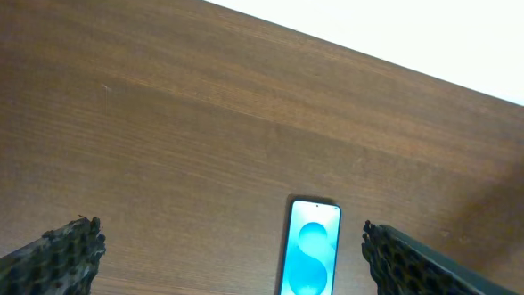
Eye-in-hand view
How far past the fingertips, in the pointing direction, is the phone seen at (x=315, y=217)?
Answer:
Around 247 mm to go.
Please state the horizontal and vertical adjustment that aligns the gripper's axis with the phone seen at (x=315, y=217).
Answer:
Move the gripper 107 mm to the right and 214 mm down.
